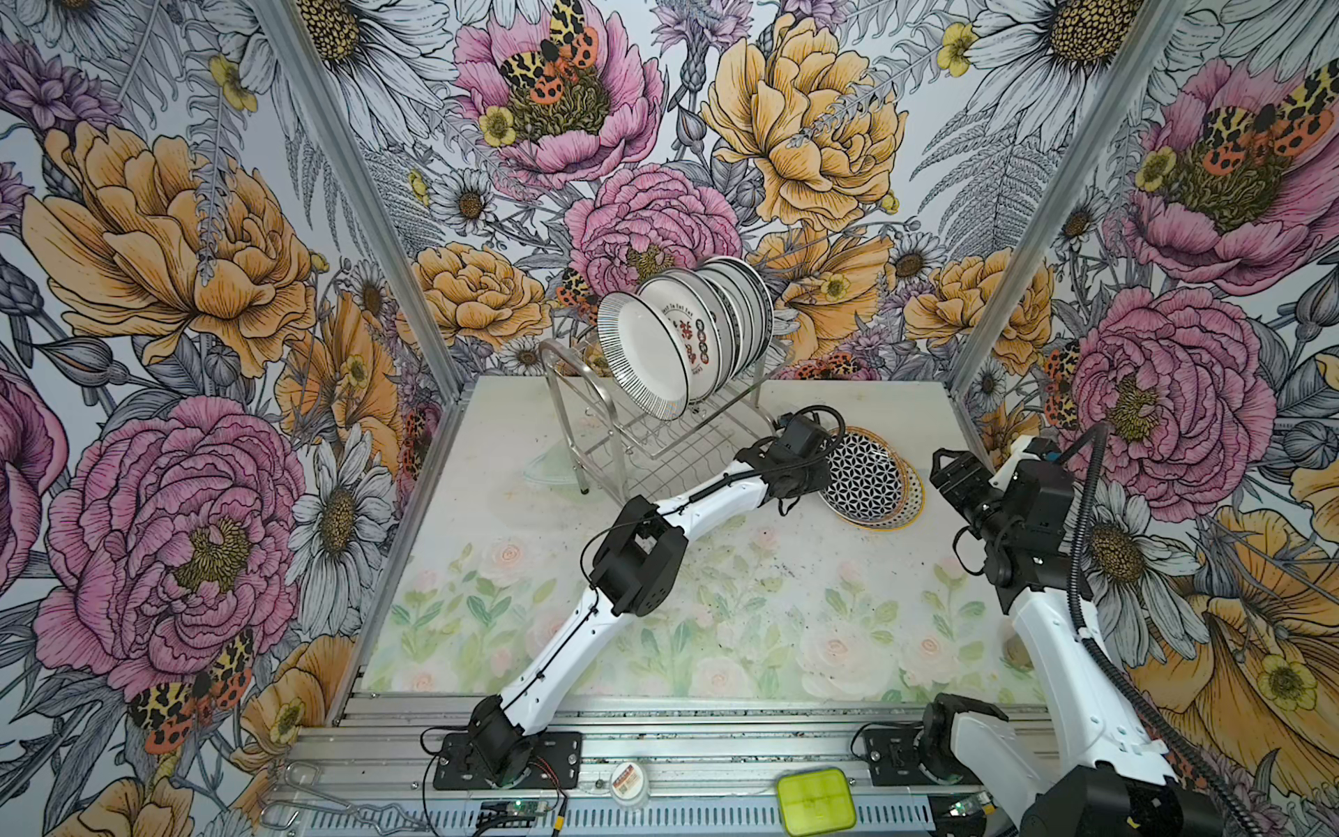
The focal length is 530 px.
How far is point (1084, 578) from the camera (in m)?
0.551
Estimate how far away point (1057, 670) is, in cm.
48.7
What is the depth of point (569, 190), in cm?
93.0
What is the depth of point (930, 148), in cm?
88.4
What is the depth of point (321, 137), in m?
0.821
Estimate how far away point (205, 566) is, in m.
0.625
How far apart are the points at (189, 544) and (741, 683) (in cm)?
73.9
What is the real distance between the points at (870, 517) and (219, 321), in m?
1.015
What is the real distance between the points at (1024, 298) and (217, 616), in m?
1.388
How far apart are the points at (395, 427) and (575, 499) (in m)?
0.379
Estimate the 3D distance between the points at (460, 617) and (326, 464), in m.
0.326
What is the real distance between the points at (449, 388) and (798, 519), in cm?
85.0
